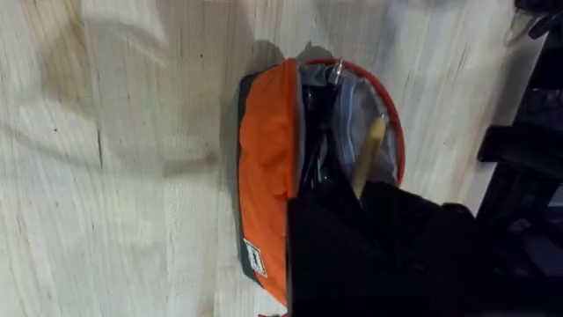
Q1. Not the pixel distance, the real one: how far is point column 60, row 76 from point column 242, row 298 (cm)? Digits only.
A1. 27.2

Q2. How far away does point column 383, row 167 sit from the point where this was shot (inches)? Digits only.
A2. 9.1

